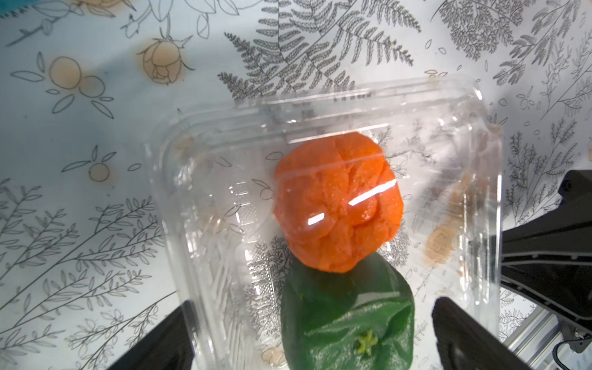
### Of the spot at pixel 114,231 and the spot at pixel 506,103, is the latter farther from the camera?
Yes

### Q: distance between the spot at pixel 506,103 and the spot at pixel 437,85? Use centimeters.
7.0

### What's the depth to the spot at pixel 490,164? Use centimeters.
17.8

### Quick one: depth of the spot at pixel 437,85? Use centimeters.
15.4

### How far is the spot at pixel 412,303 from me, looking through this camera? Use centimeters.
12.0

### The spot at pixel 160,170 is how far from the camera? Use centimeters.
12.6

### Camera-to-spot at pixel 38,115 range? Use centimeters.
11.1

